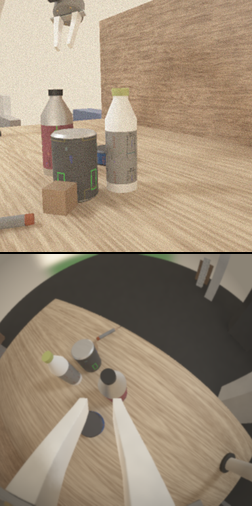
Could you work out the distance between the bottle at pixel x=114, y=388 and the can at pixel x=93, y=424 (cm)? Tell me briefly.
Estimated: 16.0 centimetres.
The spot at x=144, y=298 is how far from the marker at pixel x=107, y=333 (cm)? Answer in a sentence.
That's roughly 154.4 centimetres.
Can you tell how far the can at pixel x=93, y=424 is from the camera (cm)? Tell me briefly.
About 32.0 centimetres.
Less than 80 centimetres from the camera: is that where the marker at pixel x=107, y=333 is?
Yes.
